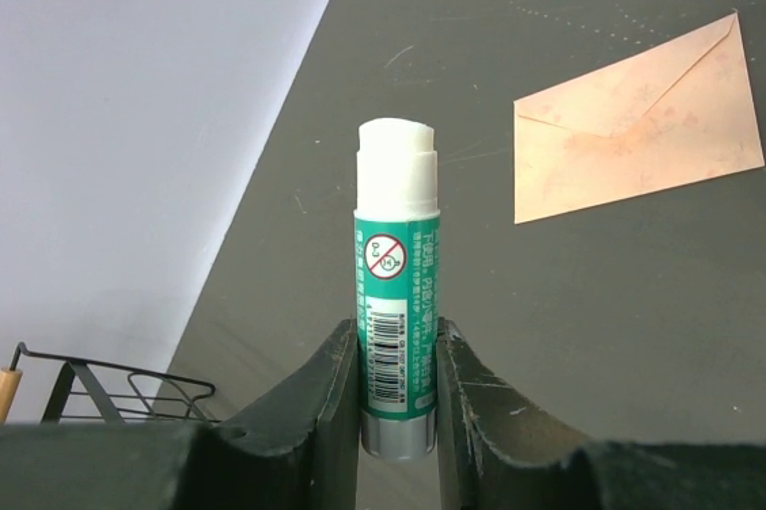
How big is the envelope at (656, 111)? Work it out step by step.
Actual span ≈ 16.0 cm
Edge pixels: (515, 145), (750, 89)
Span in pixels = sqrt((750 - 515)^2 + (145 - 89)^2) = 242 px
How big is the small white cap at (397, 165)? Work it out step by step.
Actual span ≈ 2.1 cm
Edge pixels: (397, 120), (397, 220)
Span in pixels = 220 - 120 = 100 px
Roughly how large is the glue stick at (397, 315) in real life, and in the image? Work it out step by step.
Actual span ≈ 7.7 cm
Edge pixels: (397, 120), (397, 460)
Span in pixels = 460 - 120 = 340 px
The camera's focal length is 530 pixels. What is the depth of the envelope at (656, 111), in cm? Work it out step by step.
Distance from the camera = focal length * actual span / span in pixels = 530 * 16.0 / 242 = 35.0 cm
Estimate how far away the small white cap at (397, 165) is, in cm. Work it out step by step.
Distance from the camera = focal length * actual span / span in pixels = 530 * 2.1 / 100 = 11.1 cm
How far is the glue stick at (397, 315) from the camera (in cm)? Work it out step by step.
Distance from the camera = focal length * actual span / span in pixels = 530 * 7.7 / 340 = 12.0 cm
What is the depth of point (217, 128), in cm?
70.3
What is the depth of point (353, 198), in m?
0.548
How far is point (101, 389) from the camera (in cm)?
45.1
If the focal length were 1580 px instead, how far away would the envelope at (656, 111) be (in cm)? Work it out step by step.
Distance from the camera = focal length * actual span / span in pixels = 1580 * 16.0 / 242 = 104.5 cm
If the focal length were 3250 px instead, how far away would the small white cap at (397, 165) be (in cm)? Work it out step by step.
Distance from the camera = focal length * actual span / span in pixels = 3250 * 2.1 / 100 = 68.2 cm
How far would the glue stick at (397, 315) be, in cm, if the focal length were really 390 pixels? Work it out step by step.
Distance from the camera = focal length * actual span / span in pixels = 390 * 7.7 / 340 = 8.8 cm
